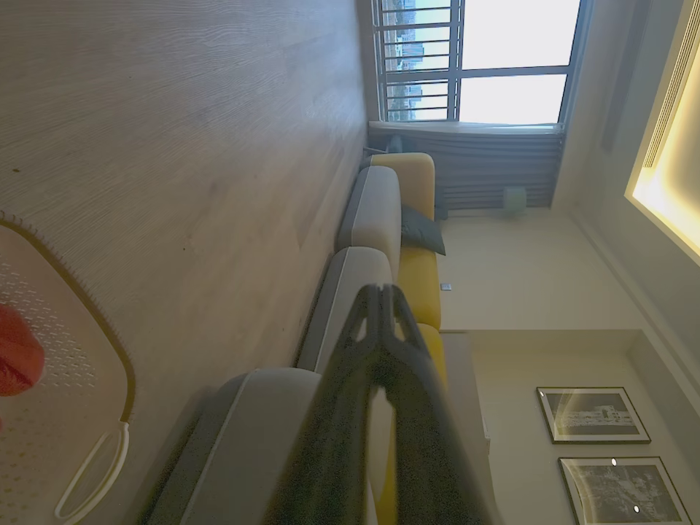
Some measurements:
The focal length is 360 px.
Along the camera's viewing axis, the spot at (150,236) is 71.6 cm out.
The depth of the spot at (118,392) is 46.4 cm.
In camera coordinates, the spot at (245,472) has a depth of 66.2 cm.
